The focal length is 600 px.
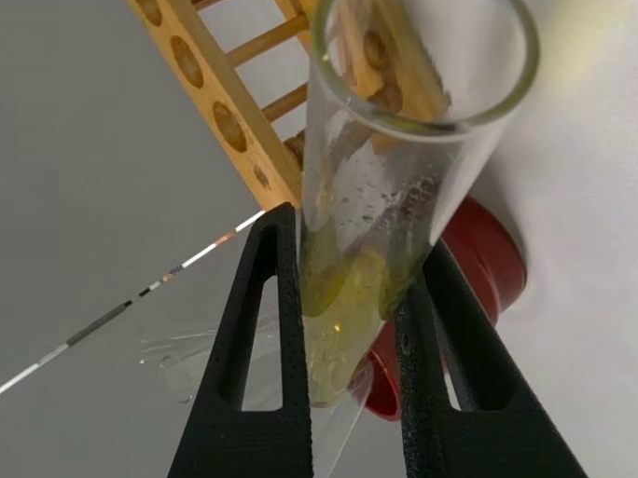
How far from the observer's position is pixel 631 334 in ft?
0.849

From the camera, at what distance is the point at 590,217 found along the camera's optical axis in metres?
0.239

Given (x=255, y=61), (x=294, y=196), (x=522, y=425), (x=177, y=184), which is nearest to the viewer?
(x=522, y=425)

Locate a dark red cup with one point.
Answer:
(494,262)

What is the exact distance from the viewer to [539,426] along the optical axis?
0.079m

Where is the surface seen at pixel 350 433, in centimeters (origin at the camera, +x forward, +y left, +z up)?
(46.1, -2.4, -14.9)

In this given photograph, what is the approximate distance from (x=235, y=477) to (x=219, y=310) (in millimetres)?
374

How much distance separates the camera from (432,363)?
91 millimetres

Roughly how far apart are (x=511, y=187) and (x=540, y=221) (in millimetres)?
19

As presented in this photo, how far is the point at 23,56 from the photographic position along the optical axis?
15.68 inches

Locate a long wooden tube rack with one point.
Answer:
(186,56)

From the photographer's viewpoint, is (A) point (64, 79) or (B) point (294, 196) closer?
(B) point (294, 196)

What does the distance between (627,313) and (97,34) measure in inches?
14.69

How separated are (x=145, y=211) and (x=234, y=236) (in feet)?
0.223

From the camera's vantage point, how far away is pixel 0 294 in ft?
1.254

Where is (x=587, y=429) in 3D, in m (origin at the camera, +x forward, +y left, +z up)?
(0.327, -0.144, -0.102)

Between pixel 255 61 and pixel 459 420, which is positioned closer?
pixel 459 420

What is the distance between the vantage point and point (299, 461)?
0.246 feet

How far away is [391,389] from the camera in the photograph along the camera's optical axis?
28.9 cm
